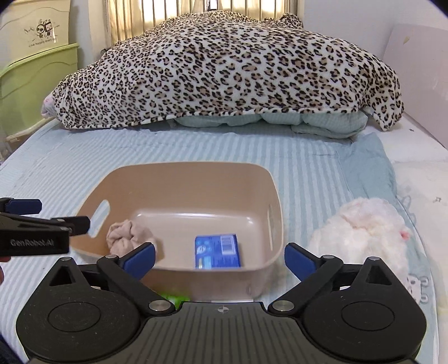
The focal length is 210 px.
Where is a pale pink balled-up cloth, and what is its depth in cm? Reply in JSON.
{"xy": [126, 235], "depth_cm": 31.5}
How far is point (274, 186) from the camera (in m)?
0.29
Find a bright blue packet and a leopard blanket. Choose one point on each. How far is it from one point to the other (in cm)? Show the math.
Bright blue packet: pixel (217, 250), depth ≈ 31.1 cm
Leopard blanket: pixel (224, 73), depth ≈ 53.9 cm
Gap across the image ≈ 44.4 cm
Depth gap = 53.9 - 31.1 = 22.8 cm
Straight-line distance = √(gap across the image² + depth gap²) = √(44.4² + 22.8²) = 49.9 cm
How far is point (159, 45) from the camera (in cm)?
56.7
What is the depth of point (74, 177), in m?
0.51
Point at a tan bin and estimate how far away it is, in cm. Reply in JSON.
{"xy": [134, 182], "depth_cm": 38.3}
